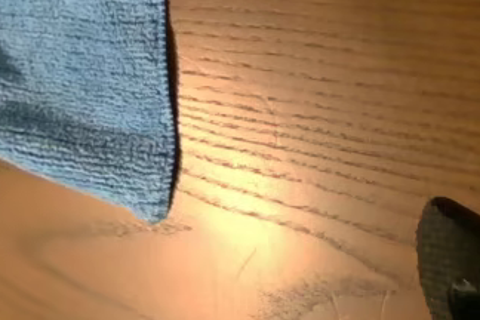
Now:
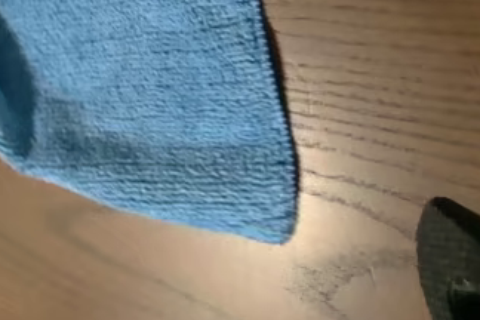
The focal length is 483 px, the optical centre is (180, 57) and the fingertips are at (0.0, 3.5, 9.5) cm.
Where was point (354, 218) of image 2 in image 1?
[317, 247]
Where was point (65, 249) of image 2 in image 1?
[35, 275]
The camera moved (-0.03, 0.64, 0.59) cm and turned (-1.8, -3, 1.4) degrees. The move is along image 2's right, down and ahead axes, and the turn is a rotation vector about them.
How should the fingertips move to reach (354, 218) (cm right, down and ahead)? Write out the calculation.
In image 1: (317, 247)
Lens distortion: small
Corrected for the turn = (317, 247) rotated by (1.8, 3, -1.4) degrees = (347, 229)
Parallax in y = 229 - 218 = 11 px
Pixels from centre = 229 - 57 = 172 px
Depth = (focal length × move down - pixels from centre × move ahead) / parallax = (483 × 0.64 - 172 × 0.59) / 11 = (309.12 - 101.48) / 11 = 207.64 / 11 = 18.9 cm
Right of the camera = (x - centre x) × depth / focal length = (354 - 180) × 18.9 / 483 = 6.8 cm
Down from the camera = (y - centre y) × depth / focal length = (218 - 57) × 18.9 / 483 = 6.3 cm
From the fingertips = (right, down, depth) - fingertips = (6.8, 6.3, 18.9) - (0.0, 3.5, 9.5) = (6.8, 2.8, 9.4) cm
Would the fingertips close on that exact spot? no
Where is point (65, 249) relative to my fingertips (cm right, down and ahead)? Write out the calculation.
In image 1: (35, 275)
Lens distortion: small
Corrected for the turn = (35, 275) rotated by (1.8, 3, -1.4) degrees = (69, 257)
Parallax in y = 257 - 249 = 8 px, too small to triangulate
Estimated depth ≈ 26.5 cm
Right of the camera = (x - centre x) × depth / focal length = (65 - 180) × 26.5 / 483 = -6.3 cm
Down from the camera = (y - centre y) × depth / focal length = (249 - 57) × 26.5 / 483 = 10.5 cm
From the fingertips = (right, down, depth) - fingertips = (-6.3, 10.5, 26.5) - (0.0, 3.5, 9.5) = (-6.3, 7.0, 17.0) cm
Would the fingertips close on that exact spot? no
